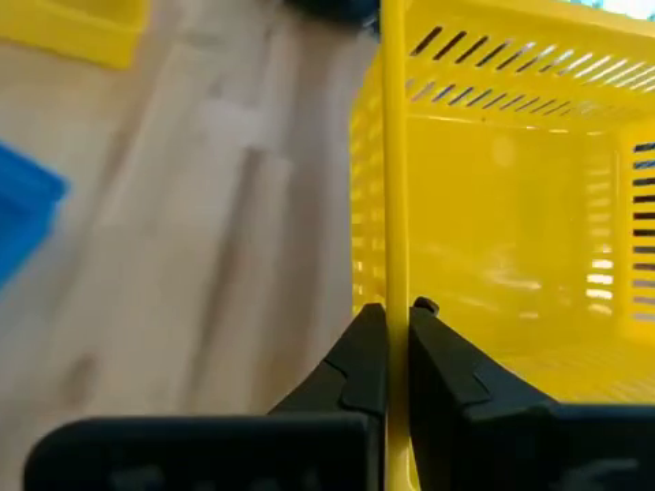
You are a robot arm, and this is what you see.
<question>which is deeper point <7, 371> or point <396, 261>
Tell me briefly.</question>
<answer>Point <7, 371>, by depth.</answer>
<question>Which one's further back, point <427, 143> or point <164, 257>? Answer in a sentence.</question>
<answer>Point <164, 257> is the farther one.</answer>
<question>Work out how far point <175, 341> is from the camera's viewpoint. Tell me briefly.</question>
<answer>About 317 mm.</answer>
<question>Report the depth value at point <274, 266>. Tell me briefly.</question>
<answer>368 mm or so.</answer>
